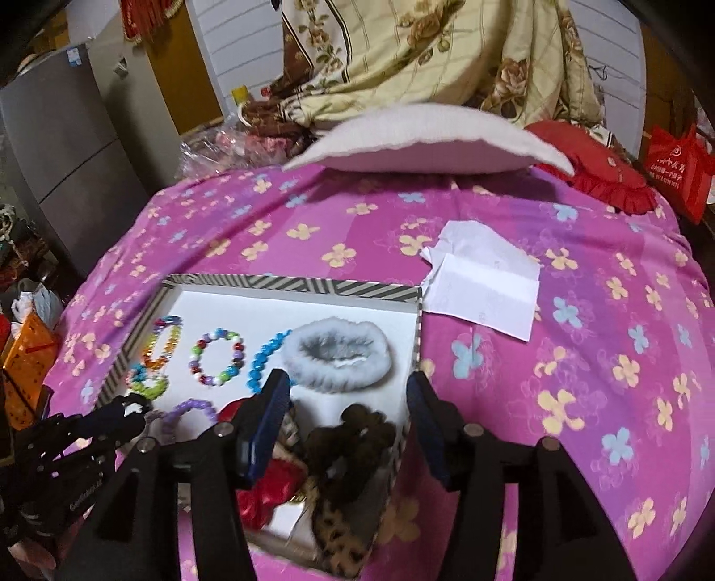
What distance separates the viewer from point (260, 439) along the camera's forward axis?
0.08 metres

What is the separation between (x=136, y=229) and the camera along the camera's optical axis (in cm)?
57.0

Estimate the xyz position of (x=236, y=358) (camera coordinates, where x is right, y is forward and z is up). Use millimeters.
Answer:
(-107, 251, -52)

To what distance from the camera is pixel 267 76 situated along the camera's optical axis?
763 millimetres

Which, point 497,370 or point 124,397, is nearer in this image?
point 497,370

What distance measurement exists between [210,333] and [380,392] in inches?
7.65

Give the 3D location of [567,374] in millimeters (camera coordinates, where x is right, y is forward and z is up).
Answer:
(197, 178, -61)

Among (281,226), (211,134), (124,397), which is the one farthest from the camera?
(211,134)

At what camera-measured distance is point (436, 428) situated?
0.08 meters

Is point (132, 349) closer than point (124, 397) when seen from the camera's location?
No

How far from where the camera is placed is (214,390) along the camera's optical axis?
239mm

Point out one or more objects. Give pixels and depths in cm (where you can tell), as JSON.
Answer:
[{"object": "pale pillow", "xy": [425, 139], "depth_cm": 30.3}, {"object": "red cushion", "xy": [599, 174]}, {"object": "grey fridge", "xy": [58, 179]}, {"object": "floral quilt", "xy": [402, 54]}, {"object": "brown scrunchie", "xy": [353, 438], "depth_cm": 16.7}, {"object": "white folded paper", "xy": [483, 286], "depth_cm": 23.4}]

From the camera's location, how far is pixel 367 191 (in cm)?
42.2

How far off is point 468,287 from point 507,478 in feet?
0.66

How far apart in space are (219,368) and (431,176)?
0.43 metres

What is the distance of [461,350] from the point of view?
0.720 feet

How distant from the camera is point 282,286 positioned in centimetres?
27.8

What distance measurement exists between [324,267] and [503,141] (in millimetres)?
300
